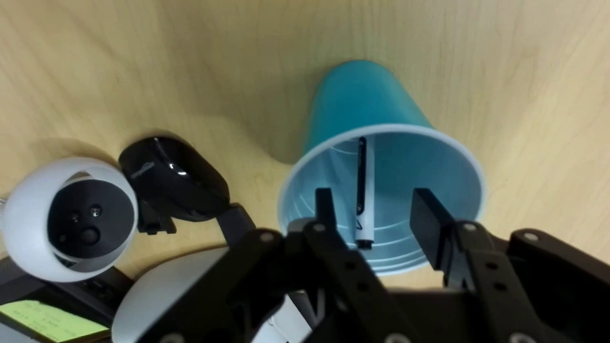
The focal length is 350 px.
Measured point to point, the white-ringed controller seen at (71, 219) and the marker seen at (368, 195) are 24 centimetres apart.
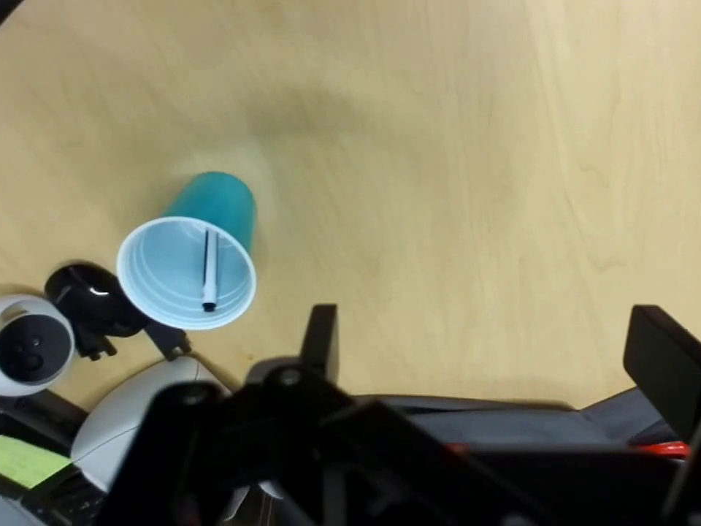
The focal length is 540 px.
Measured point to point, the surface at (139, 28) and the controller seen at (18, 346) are 31 centimetres apart.
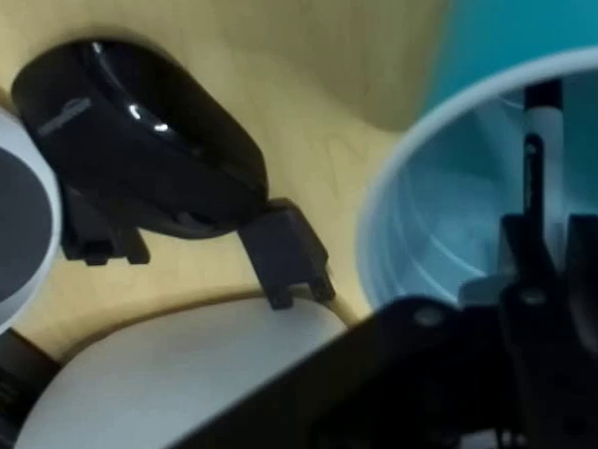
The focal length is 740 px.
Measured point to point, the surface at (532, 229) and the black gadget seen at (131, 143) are 15 centimetres apart.
